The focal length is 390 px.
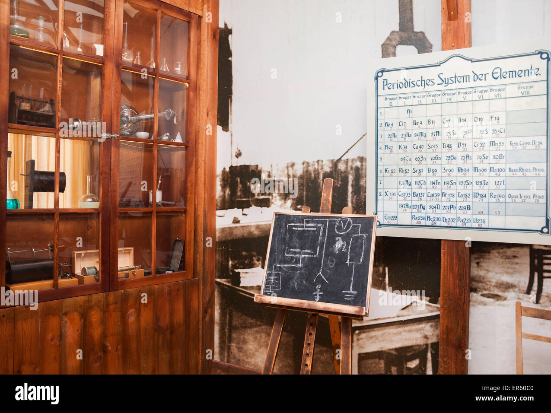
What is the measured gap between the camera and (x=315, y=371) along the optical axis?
2587 mm

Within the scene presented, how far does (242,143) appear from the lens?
2.93m

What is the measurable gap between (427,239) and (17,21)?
2544 millimetres

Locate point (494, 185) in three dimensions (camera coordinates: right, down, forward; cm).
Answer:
(111, -11, 197)

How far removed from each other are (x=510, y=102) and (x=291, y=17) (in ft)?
5.11

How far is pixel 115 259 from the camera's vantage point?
2.42m

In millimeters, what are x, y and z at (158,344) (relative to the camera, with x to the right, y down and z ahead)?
(-783, 924, 2590)

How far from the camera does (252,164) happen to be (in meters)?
2.88

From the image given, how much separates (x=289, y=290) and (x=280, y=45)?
1765 mm

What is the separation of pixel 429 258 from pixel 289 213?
0.85 metres

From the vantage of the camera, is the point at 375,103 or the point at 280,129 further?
the point at 280,129

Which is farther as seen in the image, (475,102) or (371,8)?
(371,8)

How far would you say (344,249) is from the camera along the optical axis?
2.06 m

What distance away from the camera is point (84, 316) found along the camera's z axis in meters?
2.25

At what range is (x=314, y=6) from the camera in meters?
2.64

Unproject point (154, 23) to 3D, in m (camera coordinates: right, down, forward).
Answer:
(-0.83, -1.25, 2.64)

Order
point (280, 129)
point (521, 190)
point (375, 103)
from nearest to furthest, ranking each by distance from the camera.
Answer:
1. point (521, 190)
2. point (375, 103)
3. point (280, 129)

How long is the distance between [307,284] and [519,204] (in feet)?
3.68

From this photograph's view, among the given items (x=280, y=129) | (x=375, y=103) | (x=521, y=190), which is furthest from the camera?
(x=280, y=129)

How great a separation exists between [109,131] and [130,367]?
1.48 m

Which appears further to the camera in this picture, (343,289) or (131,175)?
(131,175)

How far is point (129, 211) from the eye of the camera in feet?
8.28

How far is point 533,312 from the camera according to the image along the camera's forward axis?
1.90m
